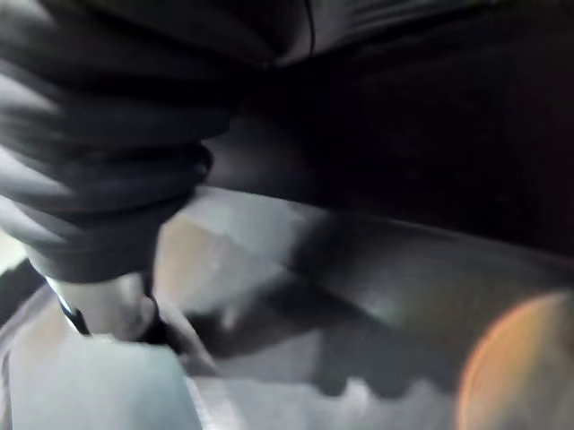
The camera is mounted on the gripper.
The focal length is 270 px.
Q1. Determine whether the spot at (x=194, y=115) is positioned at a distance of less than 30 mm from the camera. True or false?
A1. False

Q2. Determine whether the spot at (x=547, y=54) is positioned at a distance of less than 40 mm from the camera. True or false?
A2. False

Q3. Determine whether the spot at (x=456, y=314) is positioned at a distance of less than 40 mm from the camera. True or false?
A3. False

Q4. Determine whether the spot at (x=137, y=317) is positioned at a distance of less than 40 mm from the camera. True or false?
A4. False

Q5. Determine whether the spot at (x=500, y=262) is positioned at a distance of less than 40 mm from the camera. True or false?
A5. False

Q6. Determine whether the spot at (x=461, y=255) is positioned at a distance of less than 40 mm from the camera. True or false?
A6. False

